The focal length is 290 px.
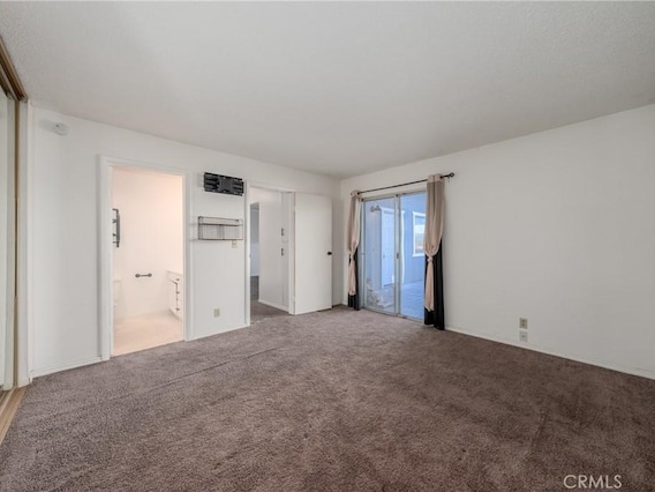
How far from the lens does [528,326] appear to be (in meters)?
3.19

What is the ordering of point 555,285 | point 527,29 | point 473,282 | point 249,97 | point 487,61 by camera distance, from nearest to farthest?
point 527,29 → point 487,61 → point 249,97 → point 555,285 → point 473,282

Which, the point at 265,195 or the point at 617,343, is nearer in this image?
the point at 617,343

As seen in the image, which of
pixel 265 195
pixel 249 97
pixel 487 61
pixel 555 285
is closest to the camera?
pixel 487 61

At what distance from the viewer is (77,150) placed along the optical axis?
2948mm

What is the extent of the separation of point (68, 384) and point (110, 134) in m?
2.39

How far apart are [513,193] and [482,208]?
38cm

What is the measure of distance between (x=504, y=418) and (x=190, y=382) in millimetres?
2443

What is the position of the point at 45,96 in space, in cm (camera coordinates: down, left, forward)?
(-125, 235, 254)

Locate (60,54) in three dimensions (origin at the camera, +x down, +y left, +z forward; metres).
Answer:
(-1.25, 1.74, 1.98)

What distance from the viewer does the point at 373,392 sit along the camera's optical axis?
231cm

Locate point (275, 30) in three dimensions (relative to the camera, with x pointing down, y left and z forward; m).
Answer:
(-1.25, 0.30, 1.70)

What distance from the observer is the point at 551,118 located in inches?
108

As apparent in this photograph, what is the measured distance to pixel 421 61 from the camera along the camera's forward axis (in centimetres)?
193

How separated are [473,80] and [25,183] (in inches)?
149

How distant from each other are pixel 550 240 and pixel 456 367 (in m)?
1.72

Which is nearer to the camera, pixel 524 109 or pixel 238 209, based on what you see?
pixel 524 109

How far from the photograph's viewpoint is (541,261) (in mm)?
3107

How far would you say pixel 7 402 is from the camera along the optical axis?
2271 mm

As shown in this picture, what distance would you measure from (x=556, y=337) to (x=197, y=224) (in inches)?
169

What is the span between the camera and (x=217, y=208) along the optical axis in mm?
3895

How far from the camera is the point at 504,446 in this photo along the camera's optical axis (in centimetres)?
166

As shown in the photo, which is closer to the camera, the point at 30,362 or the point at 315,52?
the point at 315,52
